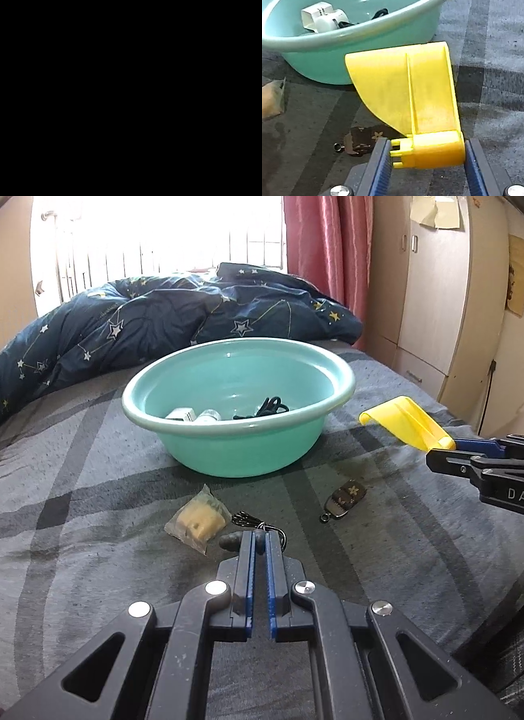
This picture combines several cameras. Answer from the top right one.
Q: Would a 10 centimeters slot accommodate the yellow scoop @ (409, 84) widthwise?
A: yep
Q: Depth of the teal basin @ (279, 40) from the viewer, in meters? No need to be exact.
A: about 0.17 meters
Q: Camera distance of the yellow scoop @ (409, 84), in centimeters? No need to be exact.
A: about 13 centimeters
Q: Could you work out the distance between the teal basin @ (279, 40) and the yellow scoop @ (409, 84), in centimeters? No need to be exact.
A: about 12 centimeters
